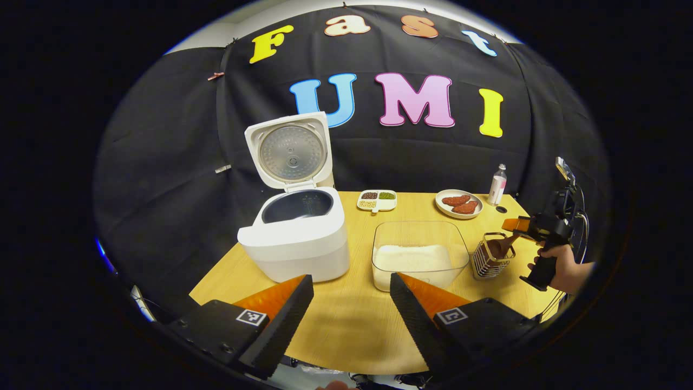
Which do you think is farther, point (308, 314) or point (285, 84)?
point (285, 84)

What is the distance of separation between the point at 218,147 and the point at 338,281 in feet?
3.281

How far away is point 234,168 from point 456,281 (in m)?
1.173

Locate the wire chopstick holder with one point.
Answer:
(489,260)

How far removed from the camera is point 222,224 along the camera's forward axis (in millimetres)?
826

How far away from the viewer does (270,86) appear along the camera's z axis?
0.650 m

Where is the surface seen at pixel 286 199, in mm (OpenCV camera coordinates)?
(-194, 2, 515)

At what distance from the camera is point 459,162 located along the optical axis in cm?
68.1

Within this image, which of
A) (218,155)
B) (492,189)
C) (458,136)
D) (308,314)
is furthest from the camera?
(218,155)

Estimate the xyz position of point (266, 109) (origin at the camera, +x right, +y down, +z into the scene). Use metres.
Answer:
(-0.434, -0.539, 0.722)

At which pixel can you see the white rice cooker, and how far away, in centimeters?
(294, 239), 27.0 centimeters

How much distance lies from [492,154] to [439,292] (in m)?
0.886

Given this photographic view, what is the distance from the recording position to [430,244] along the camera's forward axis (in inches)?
16.33

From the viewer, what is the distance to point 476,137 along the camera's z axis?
23.51 inches

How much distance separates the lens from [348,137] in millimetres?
755

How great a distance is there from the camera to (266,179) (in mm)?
494

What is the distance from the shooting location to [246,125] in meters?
0.764

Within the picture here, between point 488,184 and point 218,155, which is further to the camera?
point 218,155

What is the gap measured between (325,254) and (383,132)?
2.108 feet
